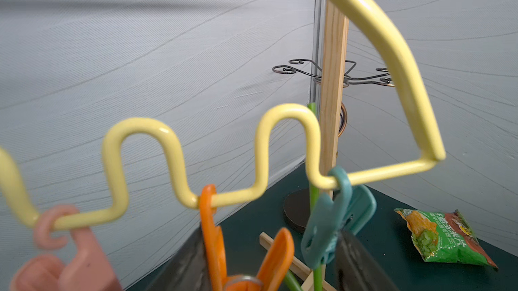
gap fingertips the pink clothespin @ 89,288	7 cm
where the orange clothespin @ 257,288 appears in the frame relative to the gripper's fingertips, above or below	below
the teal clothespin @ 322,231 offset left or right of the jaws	right by 2 cm
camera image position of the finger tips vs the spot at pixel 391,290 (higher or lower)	higher
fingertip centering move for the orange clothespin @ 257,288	left by 1 cm / down by 1 cm
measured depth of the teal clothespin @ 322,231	9 cm
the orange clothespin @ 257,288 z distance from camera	9 cm
